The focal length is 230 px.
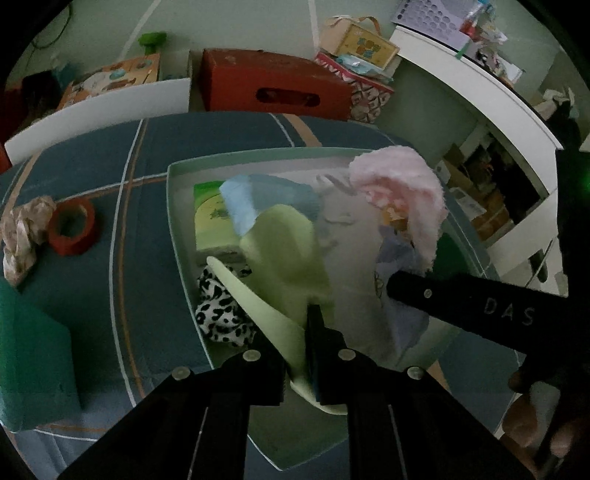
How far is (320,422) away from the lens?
121 mm

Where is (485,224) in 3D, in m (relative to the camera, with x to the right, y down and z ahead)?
(1.298, -0.200, 1.121)

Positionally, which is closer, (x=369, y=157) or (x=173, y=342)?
(x=173, y=342)

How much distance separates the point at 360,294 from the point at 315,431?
0.377 feet

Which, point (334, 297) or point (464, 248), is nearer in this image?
point (334, 297)

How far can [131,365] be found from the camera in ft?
0.347

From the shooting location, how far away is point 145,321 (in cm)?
12.4

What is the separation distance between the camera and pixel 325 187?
236mm

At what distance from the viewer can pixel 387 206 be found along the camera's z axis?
0.761 ft

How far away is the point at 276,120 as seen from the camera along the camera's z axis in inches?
11.82

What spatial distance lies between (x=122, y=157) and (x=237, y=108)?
258mm

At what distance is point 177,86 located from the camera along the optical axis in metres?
0.246

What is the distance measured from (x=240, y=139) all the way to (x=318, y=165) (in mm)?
101

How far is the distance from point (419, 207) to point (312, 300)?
0.444 feet

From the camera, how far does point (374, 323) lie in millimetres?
171

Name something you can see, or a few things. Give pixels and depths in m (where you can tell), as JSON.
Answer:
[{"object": "red tape roll", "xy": [72, 229]}, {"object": "leopard-print cloth", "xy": [221, 314], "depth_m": 0.114}, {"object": "crumpled patterned cloth", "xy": [22, 236]}, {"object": "light green cloth", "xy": [284, 251], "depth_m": 0.121}, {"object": "red cardboard box", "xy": [273, 85], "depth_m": 0.357}, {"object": "pale green shallow box", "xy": [170, 192], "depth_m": 0.155}]

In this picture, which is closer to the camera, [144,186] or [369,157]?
[144,186]

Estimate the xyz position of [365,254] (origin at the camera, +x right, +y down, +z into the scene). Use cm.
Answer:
(6.7, 0.1, 20.6)
